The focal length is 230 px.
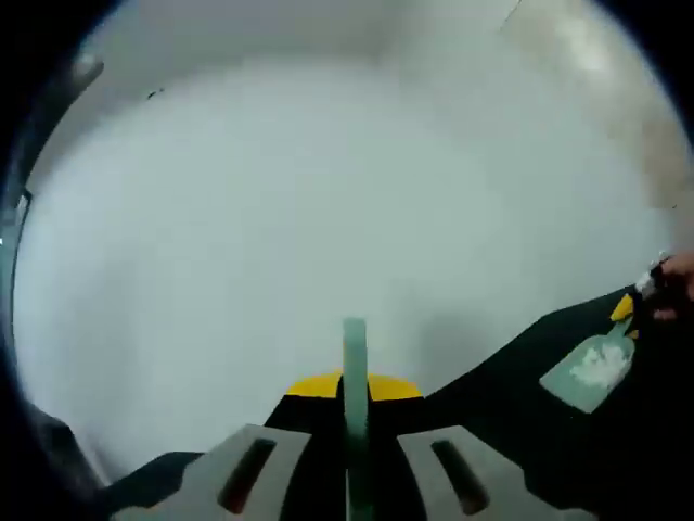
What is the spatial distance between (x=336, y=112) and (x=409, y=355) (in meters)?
0.813

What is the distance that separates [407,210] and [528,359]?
48.9 cm

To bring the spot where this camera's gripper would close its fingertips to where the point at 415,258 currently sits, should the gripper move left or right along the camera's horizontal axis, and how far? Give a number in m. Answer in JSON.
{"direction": "right", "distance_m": 0.157}

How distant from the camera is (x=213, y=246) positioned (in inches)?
18.59

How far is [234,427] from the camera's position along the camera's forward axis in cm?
35.9

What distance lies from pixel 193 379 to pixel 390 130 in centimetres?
94.5

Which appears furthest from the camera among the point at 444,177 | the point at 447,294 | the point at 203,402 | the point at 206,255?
the point at 444,177

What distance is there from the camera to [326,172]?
0.594m

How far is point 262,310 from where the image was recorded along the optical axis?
45.4 centimetres

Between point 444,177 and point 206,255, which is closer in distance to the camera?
point 206,255

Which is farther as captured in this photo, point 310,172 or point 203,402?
point 310,172

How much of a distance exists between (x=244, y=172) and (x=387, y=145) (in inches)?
17.93

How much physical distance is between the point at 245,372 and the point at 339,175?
54.5 centimetres

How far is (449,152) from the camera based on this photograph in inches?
28.72

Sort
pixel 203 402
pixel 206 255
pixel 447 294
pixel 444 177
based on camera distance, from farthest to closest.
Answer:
1. pixel 444 177
2. pixel 447 294
3. pixel 206 255
4. pixel 203 402

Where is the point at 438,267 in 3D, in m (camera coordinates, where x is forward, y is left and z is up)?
(0.565, -0.218, 0.002)

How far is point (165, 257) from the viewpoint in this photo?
0.436 meters

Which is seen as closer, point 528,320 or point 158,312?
point 158,312

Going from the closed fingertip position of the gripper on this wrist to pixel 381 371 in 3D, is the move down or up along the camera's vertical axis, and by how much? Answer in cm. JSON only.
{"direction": "down", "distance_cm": 17.2}

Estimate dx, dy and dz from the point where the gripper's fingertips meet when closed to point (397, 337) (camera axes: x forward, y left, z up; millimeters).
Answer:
(366, -99, -103)

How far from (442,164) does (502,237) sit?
1.061 feet

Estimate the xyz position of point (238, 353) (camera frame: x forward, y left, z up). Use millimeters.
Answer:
(415, 244, -179)

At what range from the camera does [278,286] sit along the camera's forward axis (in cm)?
47.7

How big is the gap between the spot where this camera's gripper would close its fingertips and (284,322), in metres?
0.366

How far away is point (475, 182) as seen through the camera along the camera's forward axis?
705mm

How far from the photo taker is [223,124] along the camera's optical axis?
1.950 ft

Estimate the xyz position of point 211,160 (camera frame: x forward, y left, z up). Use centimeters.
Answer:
(54.2, 43.2, 32.8)
